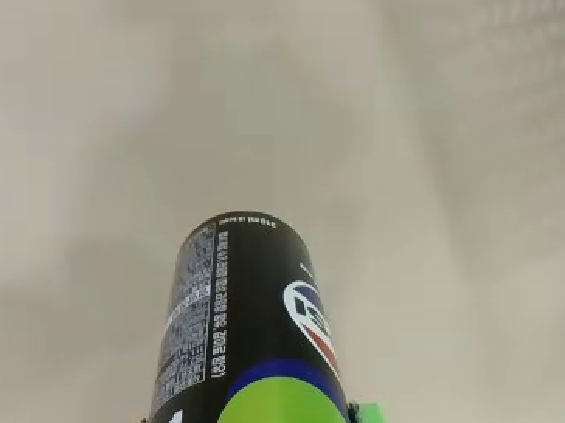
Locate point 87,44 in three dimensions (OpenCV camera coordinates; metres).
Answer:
(-0.088, -0.080, 0.244)

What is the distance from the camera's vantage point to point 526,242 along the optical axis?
0.318m

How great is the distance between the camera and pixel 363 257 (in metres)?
0.296

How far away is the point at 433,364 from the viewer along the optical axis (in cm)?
32.1

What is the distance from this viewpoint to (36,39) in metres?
0.237

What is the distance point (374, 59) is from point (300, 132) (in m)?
0.054

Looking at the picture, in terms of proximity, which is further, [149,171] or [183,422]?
[149,171]

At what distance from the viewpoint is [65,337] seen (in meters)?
0.269

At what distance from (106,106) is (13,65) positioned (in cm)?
4.9

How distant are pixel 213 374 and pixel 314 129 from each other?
6.91 inches

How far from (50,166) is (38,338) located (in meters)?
0.090

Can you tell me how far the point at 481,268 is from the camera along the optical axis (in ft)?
1.031

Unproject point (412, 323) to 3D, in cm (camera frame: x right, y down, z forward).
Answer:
(7.5, 6.3, 31.1)

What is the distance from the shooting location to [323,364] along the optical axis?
0.436 ft

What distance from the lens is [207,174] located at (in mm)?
269

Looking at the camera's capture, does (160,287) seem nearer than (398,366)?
Yes

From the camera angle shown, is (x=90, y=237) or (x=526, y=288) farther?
(x=526, y=288)
